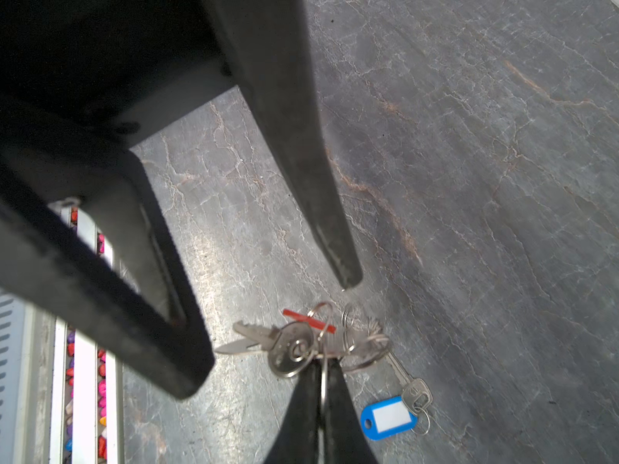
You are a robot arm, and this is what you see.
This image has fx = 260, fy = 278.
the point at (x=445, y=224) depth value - 0.27 m
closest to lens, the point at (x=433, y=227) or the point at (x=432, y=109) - the point at (x=433, y=227)
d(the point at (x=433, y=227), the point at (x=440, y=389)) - 0.14 m
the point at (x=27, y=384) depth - 0.26 m
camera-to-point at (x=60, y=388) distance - 0.25 m
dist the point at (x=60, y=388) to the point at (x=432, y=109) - 0.47 m
